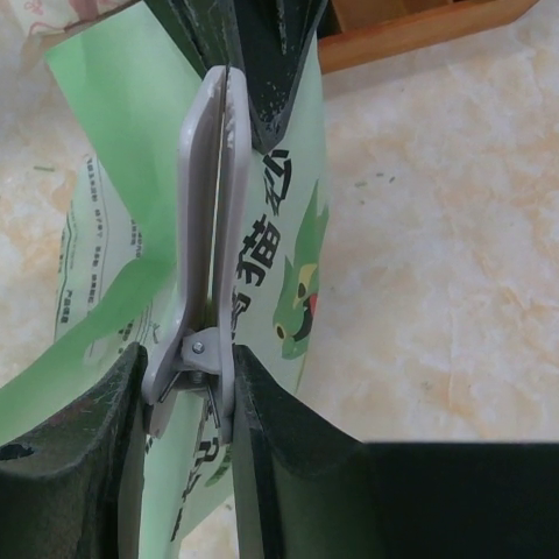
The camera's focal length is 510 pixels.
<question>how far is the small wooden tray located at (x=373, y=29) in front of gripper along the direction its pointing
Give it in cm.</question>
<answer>28.0 centimeters</answer>
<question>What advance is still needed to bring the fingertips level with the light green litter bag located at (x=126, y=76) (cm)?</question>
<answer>12.5 centimeters</answer>
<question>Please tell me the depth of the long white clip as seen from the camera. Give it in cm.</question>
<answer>13.1 centimeters</answer>
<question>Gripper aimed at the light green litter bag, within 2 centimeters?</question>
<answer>No</answer>
